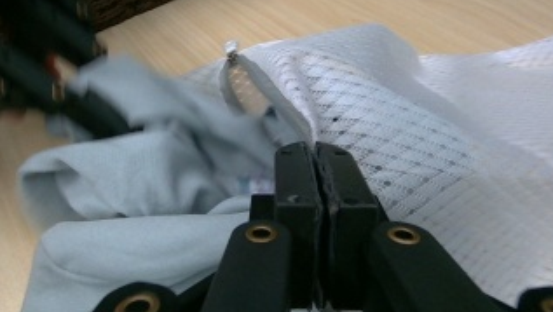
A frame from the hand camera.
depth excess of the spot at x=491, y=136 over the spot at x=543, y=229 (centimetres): 3.9
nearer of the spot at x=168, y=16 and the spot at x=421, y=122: spot at x=421, y=122
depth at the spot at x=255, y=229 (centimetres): 7.2
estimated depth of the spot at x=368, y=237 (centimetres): 7.2
